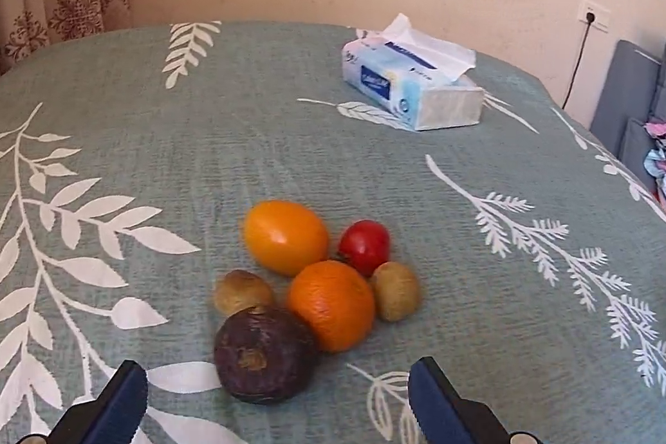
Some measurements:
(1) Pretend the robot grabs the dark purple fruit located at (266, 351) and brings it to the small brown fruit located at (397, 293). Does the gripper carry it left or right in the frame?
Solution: right
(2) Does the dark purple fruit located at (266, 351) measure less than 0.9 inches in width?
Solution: No
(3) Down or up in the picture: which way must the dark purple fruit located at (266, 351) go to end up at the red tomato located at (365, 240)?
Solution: up
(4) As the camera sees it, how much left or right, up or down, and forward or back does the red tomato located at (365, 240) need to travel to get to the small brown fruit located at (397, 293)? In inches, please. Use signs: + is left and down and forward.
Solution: [-0.5, +1.0, -0.7]
